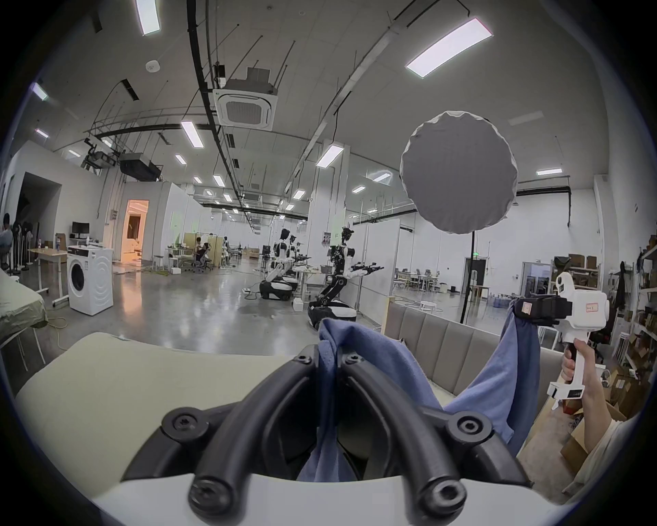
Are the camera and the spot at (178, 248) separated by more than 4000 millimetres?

yes

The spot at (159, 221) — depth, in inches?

183.5 inches or so.

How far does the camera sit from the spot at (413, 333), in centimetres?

Depth: 103.7 centimetres.

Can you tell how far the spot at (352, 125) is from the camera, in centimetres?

It's about 475.2 centimetres away.

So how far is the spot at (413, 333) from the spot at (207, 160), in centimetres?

They're about 744.9 centimetres apart.

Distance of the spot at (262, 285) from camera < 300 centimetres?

no

